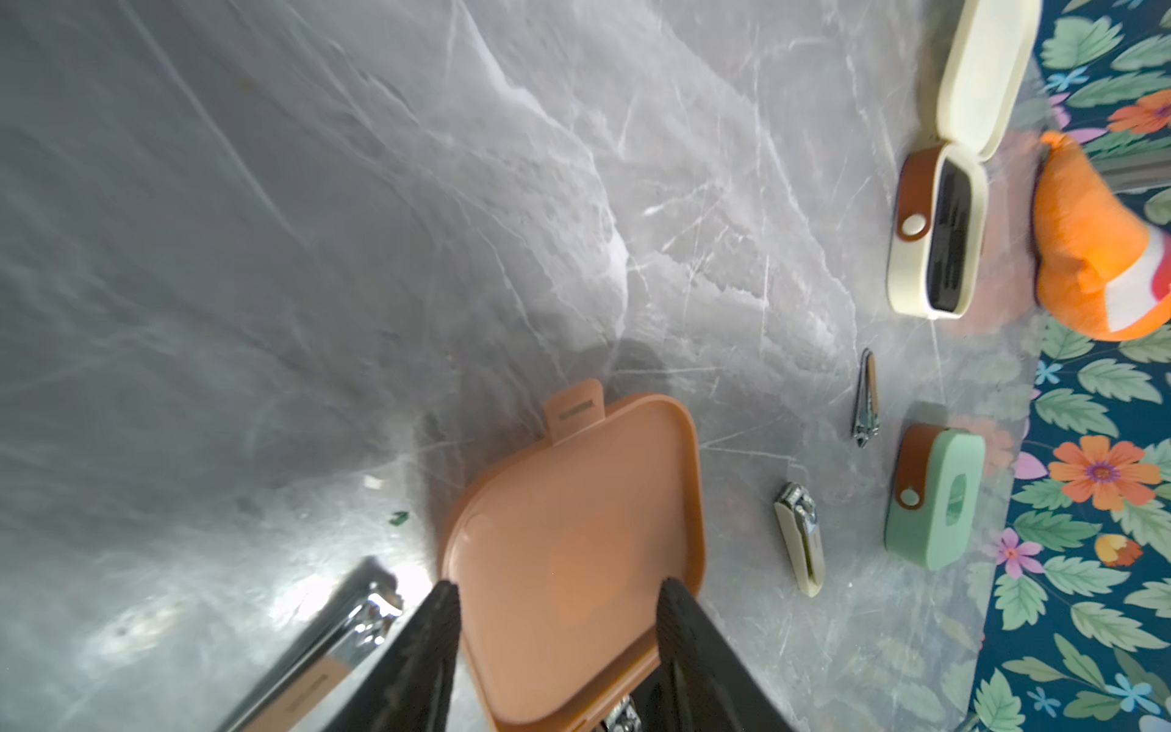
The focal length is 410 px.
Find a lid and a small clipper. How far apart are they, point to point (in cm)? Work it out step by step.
Lid: pixel (579, 522), depth ≈ 15.5 cm
Small clipper: pixel (868, 374), depth ≈ 27.8 cm
Difference across the image ≈ 20.8 cm
Depth difference = 27.8 - 15.5 = 12.3 cm
Distance = √(difference across the image² + depth difference²) = √(20.8² + 12.3²) = 24.2 cm
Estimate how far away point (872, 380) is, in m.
0.281
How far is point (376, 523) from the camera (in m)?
0.124
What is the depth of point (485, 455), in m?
0.140
